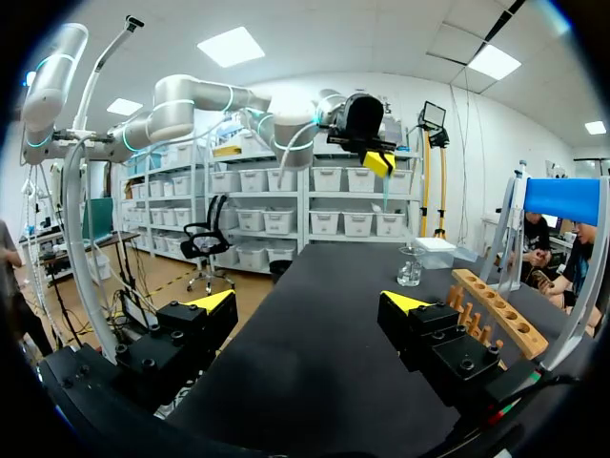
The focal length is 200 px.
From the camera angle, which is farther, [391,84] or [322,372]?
[391,84]

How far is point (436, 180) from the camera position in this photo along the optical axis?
6.772 ft

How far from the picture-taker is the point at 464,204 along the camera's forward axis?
202.3 centimetres

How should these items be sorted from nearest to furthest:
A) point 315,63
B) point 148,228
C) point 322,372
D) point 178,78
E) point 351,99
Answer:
point 322,372, point 351,99, point 178,78, point 315,63, point 148,228

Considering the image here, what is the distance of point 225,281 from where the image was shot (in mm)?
2016

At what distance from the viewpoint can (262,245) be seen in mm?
2230

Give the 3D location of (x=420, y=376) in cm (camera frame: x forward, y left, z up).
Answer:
(16.5, -13.9, -19.0)

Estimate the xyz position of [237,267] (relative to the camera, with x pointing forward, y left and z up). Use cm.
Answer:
(217.9, 81.7, -51.5)

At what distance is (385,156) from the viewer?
11.00 inches

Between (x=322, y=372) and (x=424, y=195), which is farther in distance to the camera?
(x=424, y=195)

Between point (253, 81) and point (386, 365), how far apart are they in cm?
325.9

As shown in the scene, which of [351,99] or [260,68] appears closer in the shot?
[351,99]

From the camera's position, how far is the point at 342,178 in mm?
1934

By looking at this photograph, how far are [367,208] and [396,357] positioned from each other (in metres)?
2.05

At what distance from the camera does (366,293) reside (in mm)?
404

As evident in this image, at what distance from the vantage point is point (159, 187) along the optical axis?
2343 mm

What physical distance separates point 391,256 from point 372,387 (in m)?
0.53

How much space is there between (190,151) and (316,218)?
1.80m

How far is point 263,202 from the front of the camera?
238.0cm

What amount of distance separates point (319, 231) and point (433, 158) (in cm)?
166.3

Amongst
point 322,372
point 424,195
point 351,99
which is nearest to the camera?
point 322,372

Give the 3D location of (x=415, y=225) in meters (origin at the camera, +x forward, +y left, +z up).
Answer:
(2.083, -1.218, -0.032)

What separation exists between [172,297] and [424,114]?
2.90m
